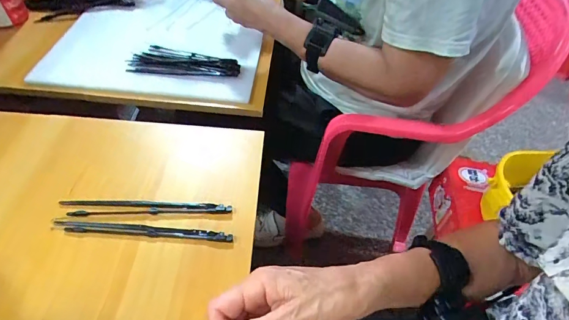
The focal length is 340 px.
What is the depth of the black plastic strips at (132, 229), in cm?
37.4
